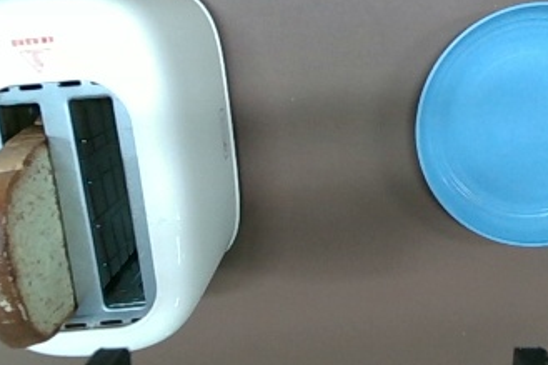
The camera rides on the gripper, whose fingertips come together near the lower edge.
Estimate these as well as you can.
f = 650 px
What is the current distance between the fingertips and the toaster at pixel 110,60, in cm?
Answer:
approx. 25.0 centimetres
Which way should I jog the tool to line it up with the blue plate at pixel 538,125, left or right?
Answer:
right
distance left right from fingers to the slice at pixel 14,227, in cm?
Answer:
left: 16.6 centimetres
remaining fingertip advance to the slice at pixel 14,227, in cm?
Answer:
approx. 15.7 centimetres
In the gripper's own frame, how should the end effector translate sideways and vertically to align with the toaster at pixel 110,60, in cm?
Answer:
left: 13.1 centimetres / up: 7.6 centimetres
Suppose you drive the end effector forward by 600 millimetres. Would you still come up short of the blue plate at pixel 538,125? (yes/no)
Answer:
no
